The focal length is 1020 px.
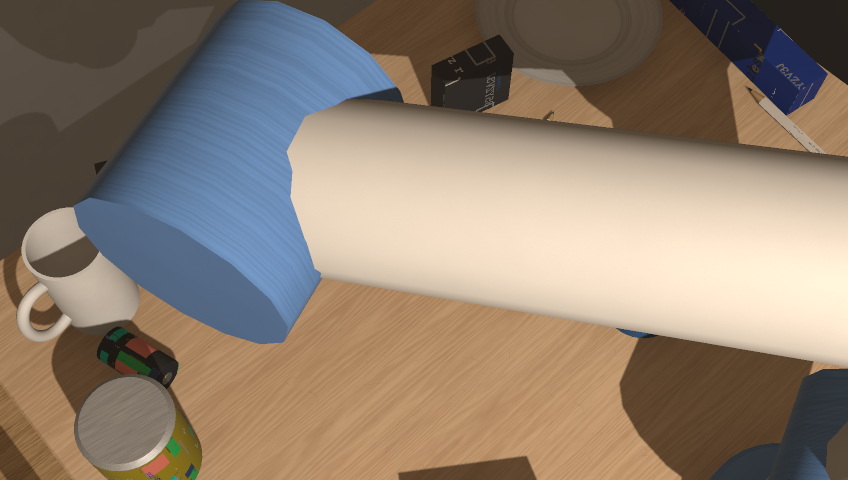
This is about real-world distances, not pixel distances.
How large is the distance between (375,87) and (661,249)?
0.496 ft

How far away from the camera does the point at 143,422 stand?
2.444ft

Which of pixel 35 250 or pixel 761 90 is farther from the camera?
pixel 761 90

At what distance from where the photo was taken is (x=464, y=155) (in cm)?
41.6

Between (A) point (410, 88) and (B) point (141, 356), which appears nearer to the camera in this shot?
(B) point (141, 356)

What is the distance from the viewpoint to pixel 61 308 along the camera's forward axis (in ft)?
2.809

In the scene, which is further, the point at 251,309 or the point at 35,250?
the point at 35,250

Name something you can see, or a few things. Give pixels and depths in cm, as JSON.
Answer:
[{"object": "mug", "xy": [79, 294], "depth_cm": 82.3}, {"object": "battery", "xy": [136, 357], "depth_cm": 85.1}]

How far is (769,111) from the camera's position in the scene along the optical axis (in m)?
0.998

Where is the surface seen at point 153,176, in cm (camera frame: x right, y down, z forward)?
(-11.0, -2.6, 41.5)

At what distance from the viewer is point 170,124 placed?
0.431m

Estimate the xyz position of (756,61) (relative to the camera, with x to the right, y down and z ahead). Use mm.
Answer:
(326, -175, 1000)

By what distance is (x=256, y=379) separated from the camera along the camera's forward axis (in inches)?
34.50

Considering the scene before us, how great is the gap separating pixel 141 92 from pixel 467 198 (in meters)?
1.000

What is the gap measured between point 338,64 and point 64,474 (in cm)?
123.9

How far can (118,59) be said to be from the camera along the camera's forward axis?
1245mm

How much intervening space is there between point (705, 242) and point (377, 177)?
0.133 metres

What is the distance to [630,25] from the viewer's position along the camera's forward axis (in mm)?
1047
